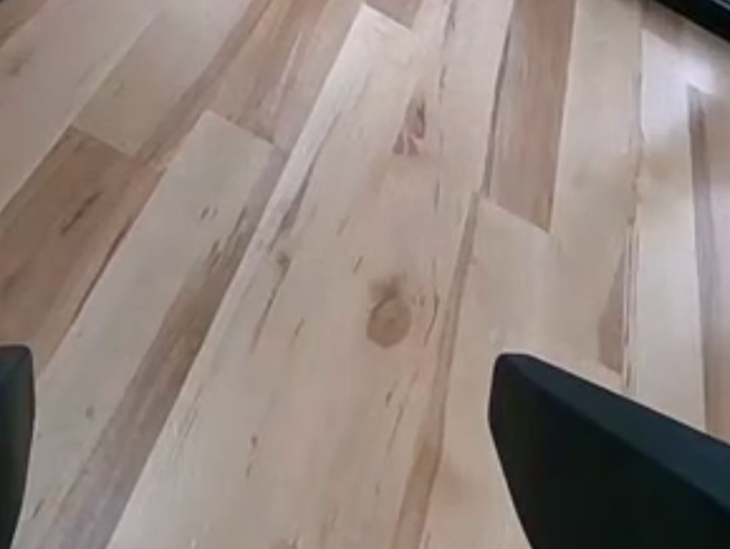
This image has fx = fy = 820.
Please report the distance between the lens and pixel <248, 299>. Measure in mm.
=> approximately 318 millimeters
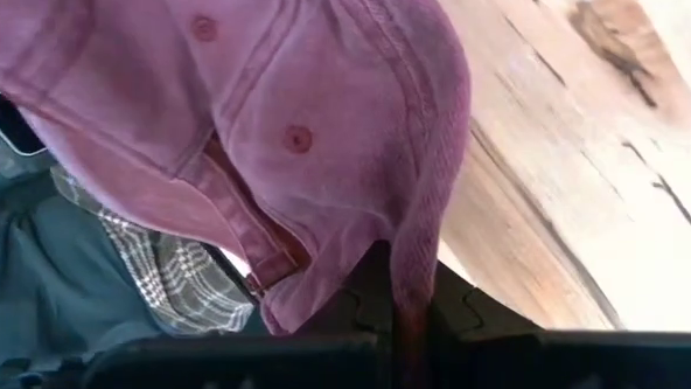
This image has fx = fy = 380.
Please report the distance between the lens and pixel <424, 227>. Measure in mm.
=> approximately 88 millimeters
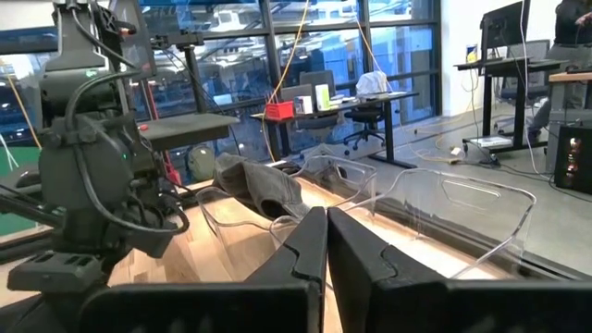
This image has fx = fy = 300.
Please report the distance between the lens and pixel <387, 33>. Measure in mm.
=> approximately 4569 millimeters
